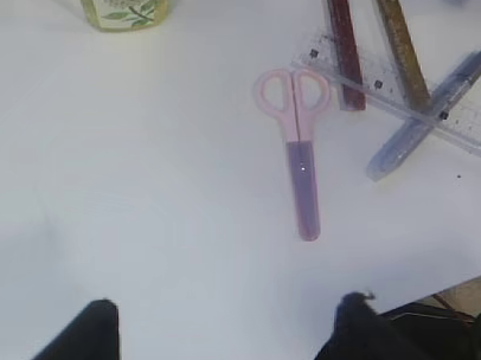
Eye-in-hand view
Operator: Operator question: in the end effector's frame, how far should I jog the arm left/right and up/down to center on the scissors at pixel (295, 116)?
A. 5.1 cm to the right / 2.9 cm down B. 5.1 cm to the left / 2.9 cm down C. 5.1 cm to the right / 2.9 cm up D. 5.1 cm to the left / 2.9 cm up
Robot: A
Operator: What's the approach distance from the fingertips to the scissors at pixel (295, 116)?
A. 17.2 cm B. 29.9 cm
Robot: B
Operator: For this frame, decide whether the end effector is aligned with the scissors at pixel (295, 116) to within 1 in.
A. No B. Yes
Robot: A
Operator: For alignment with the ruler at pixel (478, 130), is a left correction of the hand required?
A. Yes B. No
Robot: B
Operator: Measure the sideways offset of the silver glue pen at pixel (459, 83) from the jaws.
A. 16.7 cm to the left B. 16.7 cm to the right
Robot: B
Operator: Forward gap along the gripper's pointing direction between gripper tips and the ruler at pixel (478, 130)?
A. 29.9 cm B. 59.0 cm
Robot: A
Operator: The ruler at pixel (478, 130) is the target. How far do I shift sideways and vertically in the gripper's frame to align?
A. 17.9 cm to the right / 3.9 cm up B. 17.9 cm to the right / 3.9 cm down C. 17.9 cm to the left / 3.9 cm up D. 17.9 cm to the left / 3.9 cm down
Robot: B
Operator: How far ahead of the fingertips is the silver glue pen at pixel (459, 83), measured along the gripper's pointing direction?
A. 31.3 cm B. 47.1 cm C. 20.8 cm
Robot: A
